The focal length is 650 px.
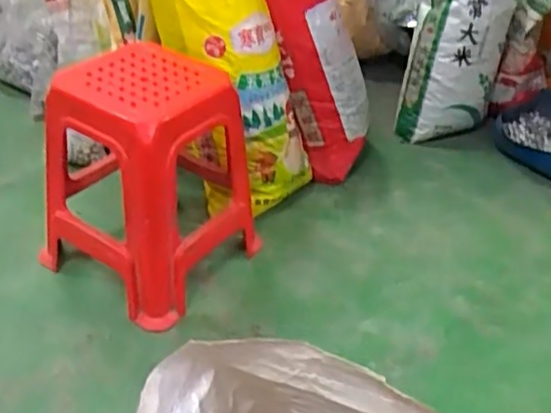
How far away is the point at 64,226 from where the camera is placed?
4.990 ft

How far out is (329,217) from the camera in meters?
1.888

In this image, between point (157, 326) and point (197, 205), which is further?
point (197, 205)

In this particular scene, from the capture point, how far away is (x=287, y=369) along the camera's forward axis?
51.8 cm

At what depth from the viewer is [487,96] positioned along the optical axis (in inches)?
88.11

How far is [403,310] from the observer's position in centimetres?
165.2

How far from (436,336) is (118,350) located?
75.2 cm

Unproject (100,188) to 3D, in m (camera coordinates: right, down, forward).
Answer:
(-0.518, -0.054, 1.946)

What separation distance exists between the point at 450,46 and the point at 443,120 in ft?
0.857

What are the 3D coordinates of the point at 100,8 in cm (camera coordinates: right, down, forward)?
(-58.1, -65.5, 216.8)

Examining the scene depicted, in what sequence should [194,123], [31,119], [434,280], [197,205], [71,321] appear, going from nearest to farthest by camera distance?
[194,123] → [71,321] → [434,280] → [197,205] → [31,119]

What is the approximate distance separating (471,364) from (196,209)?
2.932ft

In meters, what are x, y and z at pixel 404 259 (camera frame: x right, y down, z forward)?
(0.358, 0.149, 1.783)

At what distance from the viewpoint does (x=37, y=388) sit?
51.73 inches

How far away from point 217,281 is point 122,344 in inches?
13.11

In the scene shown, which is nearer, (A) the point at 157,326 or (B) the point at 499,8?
(A) the point at 157,326

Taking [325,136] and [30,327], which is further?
[325,136]

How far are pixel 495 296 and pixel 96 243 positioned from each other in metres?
1.011

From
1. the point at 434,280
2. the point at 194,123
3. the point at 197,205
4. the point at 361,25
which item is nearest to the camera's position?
the point at 194,123

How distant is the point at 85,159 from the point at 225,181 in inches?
18.27

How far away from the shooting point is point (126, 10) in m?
2.154

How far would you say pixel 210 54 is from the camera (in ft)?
5.493

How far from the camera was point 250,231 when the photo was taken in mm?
1709
